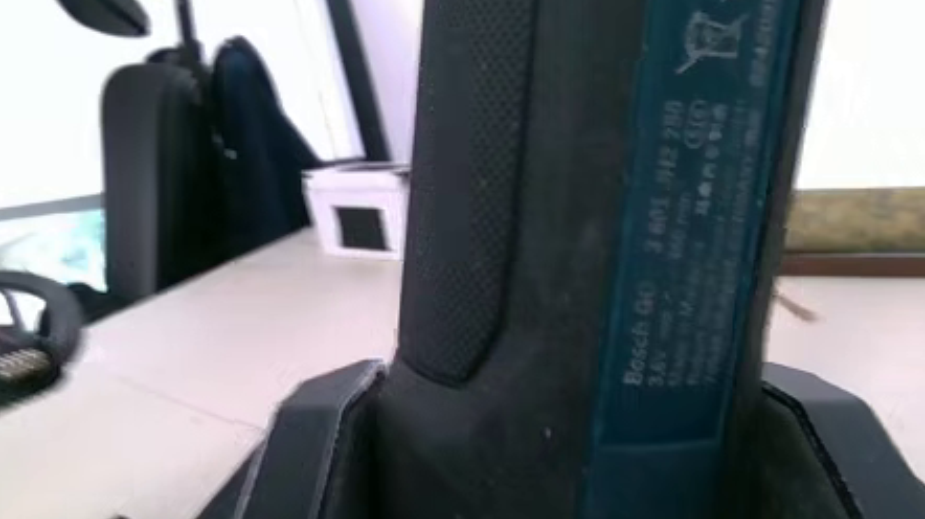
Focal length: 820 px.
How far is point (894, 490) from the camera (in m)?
0.07
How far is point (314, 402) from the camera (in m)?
0.08
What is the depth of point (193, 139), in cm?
85.5
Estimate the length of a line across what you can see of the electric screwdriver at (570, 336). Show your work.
Actual size ~ 3.2 cm
Edge pixels: (400, 318), (760, 357)
Size in pixels = sqrt((760 - 400)**2 + (357 - 318)**2) = 362 px
